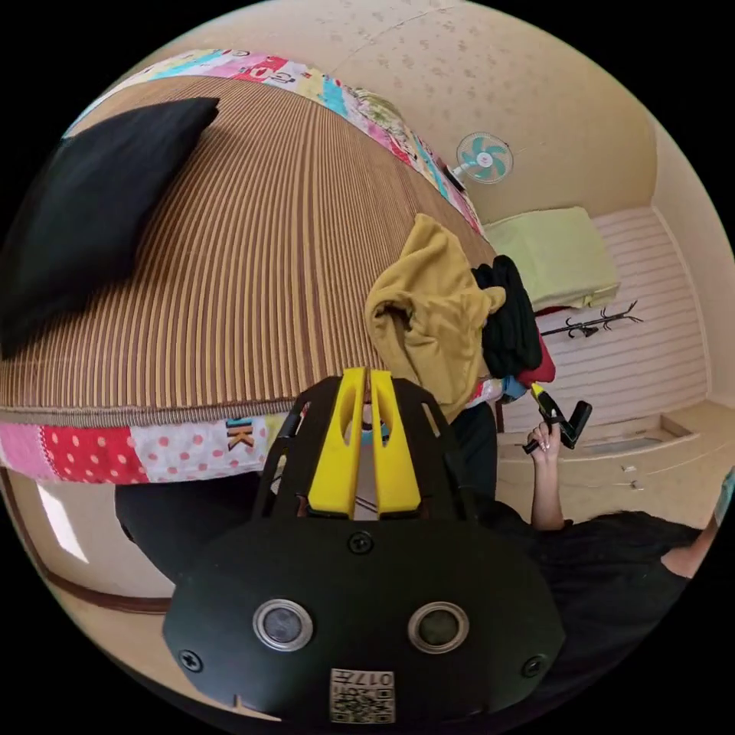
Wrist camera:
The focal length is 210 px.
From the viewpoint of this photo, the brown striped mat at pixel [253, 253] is 21 cm away.
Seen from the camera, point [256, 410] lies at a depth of 20 cm.
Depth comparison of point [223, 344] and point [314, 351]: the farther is point [314, 351].
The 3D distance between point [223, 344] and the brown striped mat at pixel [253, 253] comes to 12 cm.
